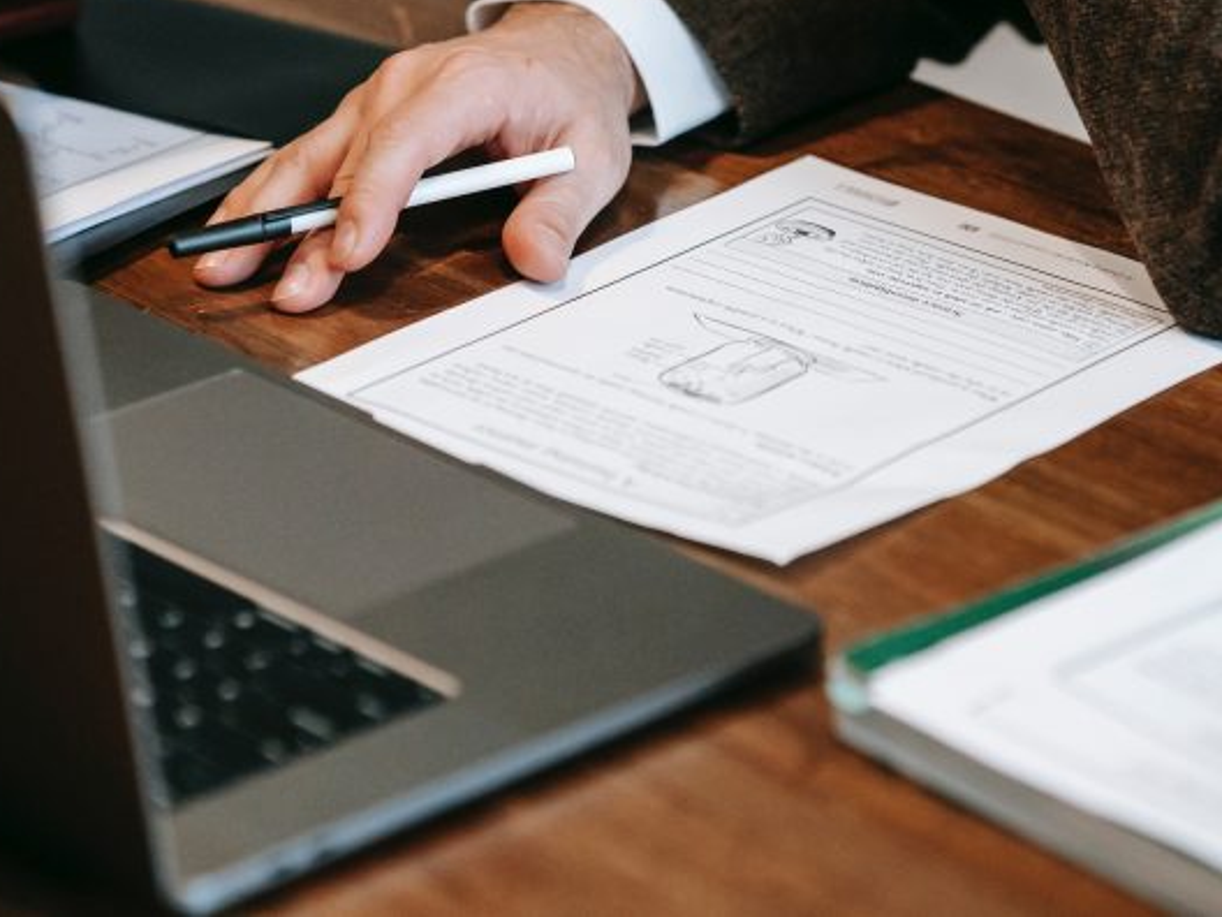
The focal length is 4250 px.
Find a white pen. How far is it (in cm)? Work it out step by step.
Position in the image: (420, 197)
Opposite edges: (170, 248), (575, 158)
Size in the image = √((575 - 170)² + (248 - 158)²) = 415 px
True size ≈ 14.0 cm
Depth = focal length × true size / size in the image = 4250 × 14.0 / 415 = 143.4 cm
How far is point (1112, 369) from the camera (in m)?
1.387
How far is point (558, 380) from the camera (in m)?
1.360
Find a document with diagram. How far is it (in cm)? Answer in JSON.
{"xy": [783, 360], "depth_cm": 137.7}
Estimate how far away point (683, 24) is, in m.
1.561
